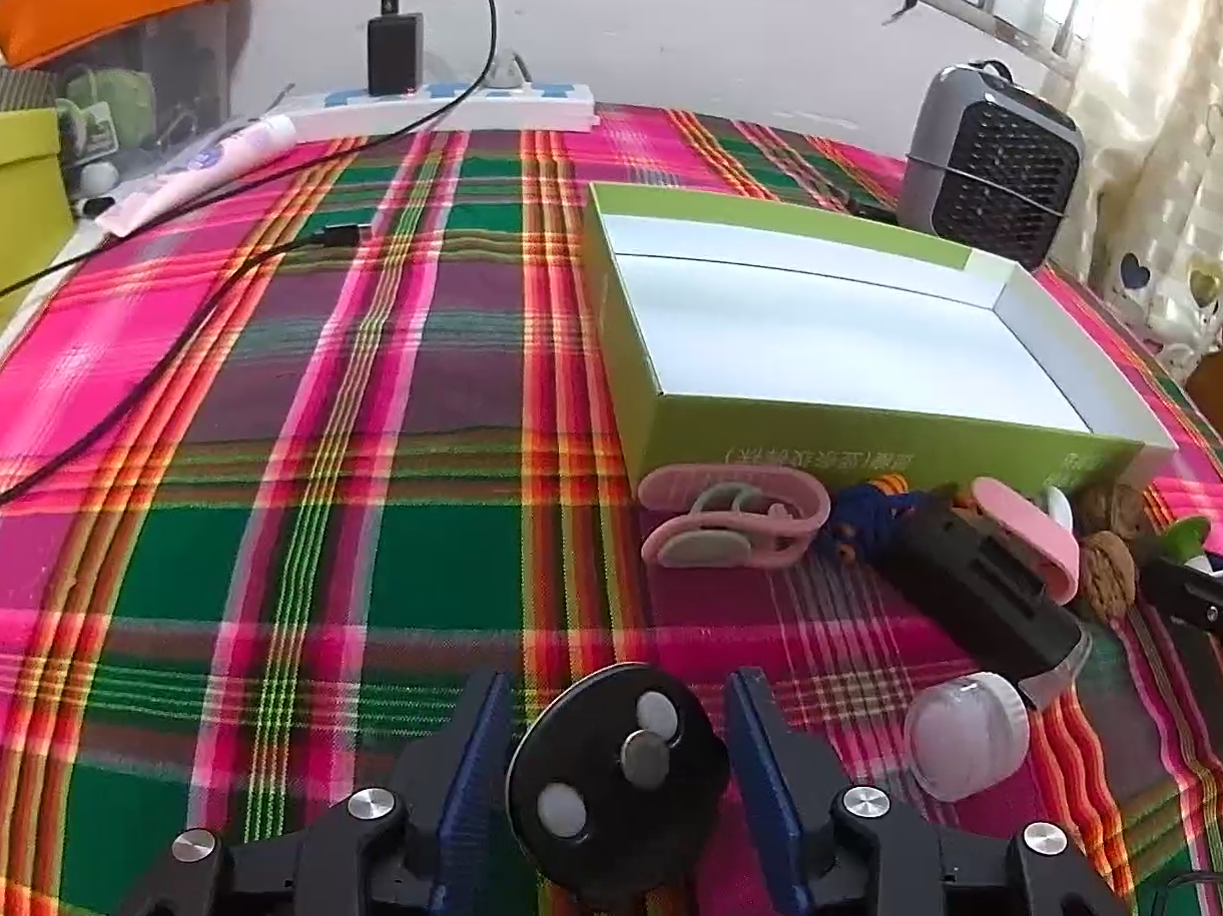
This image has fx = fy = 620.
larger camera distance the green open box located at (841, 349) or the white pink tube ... the white pink tube
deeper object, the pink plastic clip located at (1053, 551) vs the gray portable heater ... the gray portable heater
